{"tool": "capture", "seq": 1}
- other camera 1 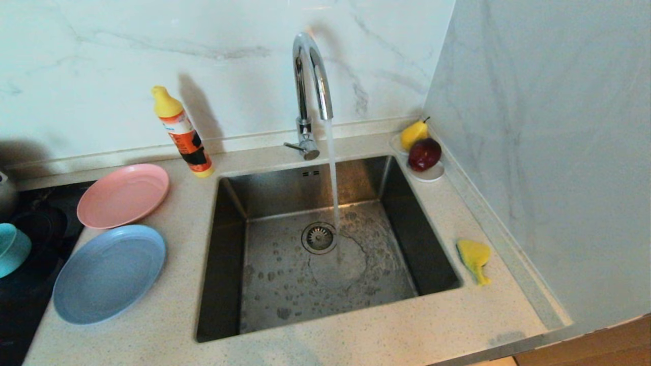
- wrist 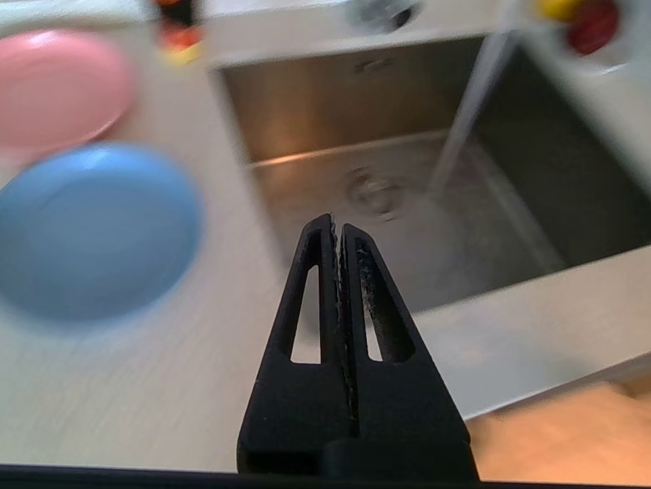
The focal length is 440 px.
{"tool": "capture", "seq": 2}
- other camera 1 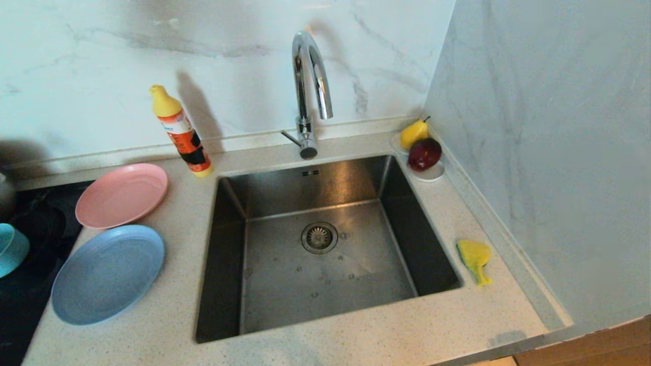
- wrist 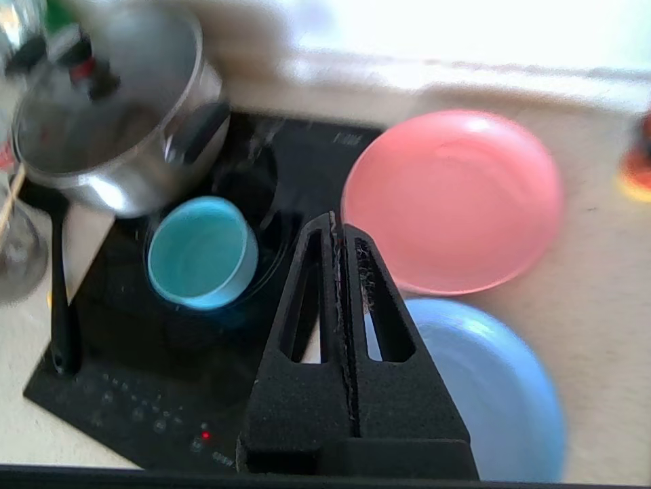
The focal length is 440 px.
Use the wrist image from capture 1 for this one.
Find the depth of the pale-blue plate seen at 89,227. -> That's 42.0 cm.
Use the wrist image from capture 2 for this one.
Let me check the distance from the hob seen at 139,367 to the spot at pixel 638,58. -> I'd say 56.0 cm.
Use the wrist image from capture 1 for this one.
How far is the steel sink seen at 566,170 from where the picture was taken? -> Depth: 68.8 cm.
